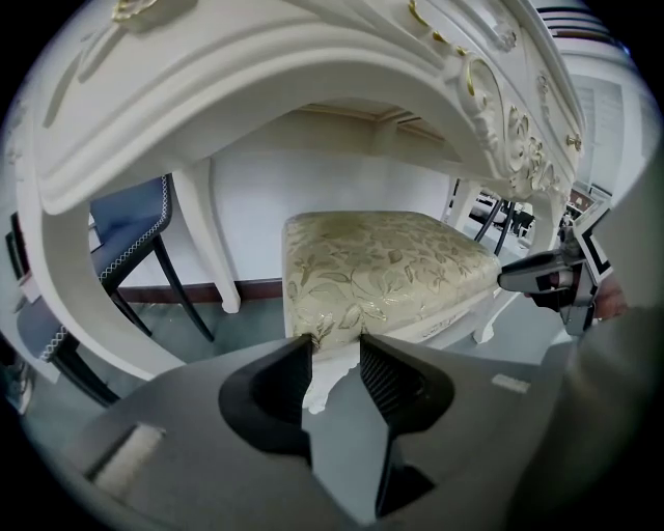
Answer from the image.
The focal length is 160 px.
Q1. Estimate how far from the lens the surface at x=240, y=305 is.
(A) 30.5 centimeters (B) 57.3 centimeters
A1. (B) 57.3 centimeters

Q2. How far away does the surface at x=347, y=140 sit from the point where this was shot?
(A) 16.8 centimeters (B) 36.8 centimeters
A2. (B) 36.8 centimeters

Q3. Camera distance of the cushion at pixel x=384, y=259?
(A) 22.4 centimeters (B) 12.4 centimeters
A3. (B) 12.4 centimeters

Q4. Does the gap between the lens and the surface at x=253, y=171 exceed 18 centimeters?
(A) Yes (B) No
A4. (A) Yes

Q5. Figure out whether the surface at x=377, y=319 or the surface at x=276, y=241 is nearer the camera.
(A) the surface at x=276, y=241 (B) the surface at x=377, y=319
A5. (B) the surface at x=377, y=319

